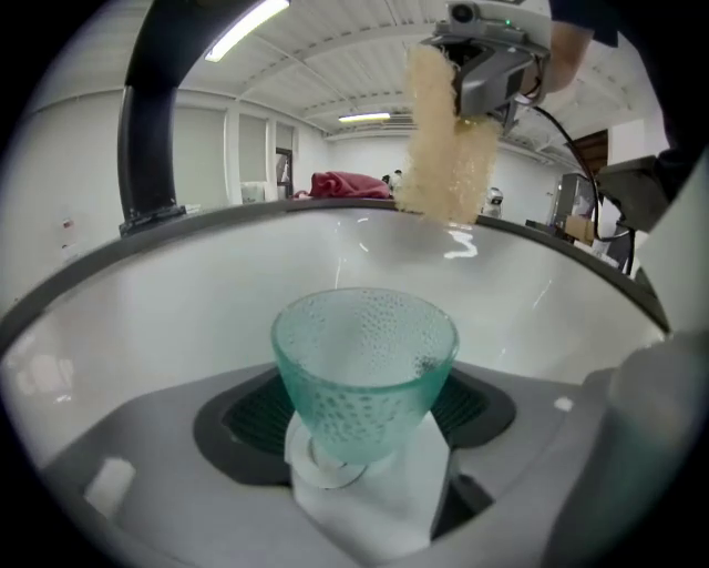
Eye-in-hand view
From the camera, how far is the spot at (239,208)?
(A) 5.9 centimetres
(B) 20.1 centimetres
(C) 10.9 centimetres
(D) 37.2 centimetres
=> (C)
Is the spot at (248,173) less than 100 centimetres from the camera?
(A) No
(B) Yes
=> (A)
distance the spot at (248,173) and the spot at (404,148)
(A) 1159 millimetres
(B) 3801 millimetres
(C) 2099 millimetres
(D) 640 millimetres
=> (B)
